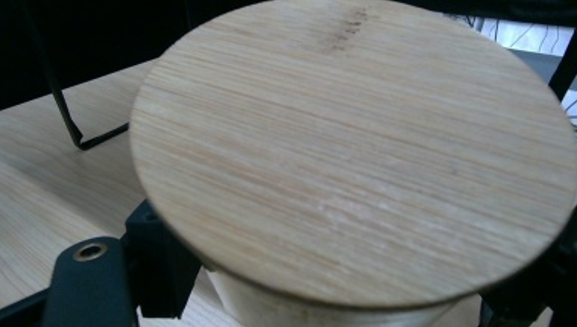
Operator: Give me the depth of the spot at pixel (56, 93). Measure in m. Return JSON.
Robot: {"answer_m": 0.359}
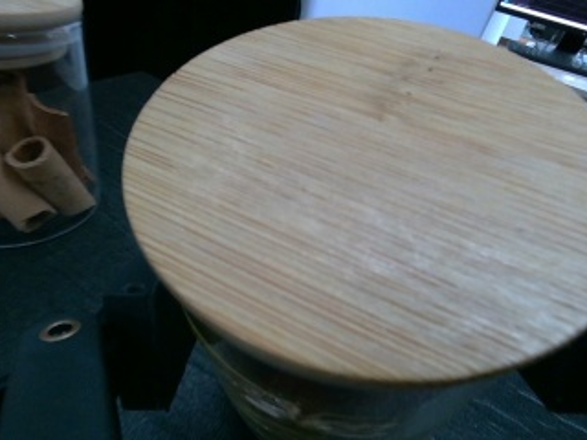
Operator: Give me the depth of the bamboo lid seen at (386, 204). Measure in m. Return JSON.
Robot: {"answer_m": 0.042}
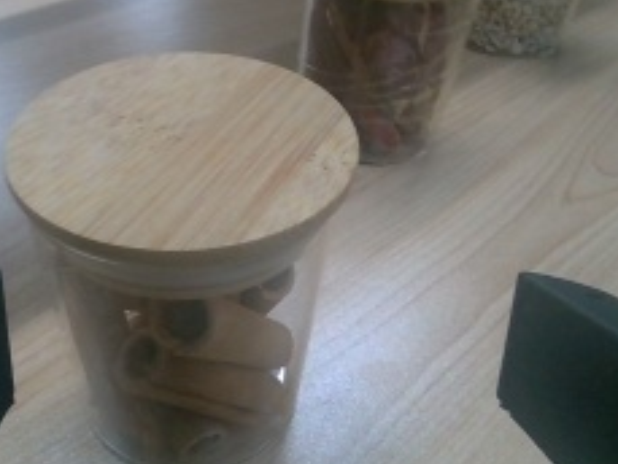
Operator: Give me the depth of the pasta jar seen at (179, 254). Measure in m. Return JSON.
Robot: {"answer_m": 0.089}
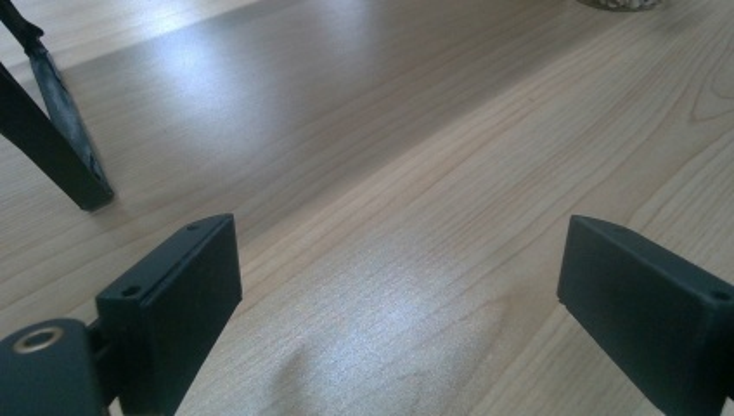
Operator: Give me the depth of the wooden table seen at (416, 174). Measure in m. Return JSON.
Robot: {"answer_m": 0.169}
